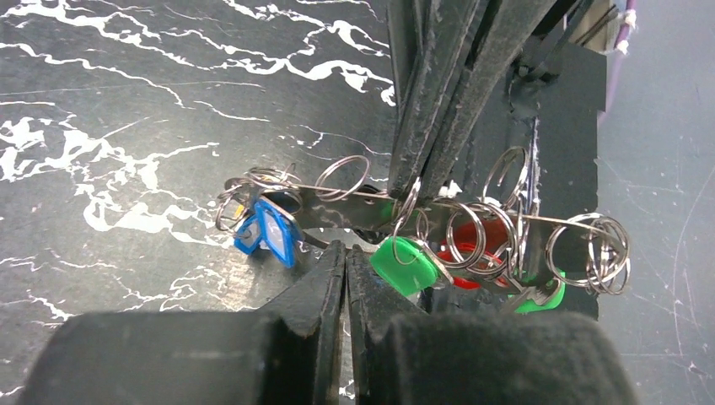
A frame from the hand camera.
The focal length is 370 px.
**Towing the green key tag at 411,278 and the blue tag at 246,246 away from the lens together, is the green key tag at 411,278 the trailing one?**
yes

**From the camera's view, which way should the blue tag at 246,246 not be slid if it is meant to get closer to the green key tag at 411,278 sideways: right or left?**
left

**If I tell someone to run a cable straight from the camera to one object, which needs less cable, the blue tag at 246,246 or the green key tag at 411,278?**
the green key tag

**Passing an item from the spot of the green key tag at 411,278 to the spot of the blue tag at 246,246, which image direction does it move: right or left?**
left

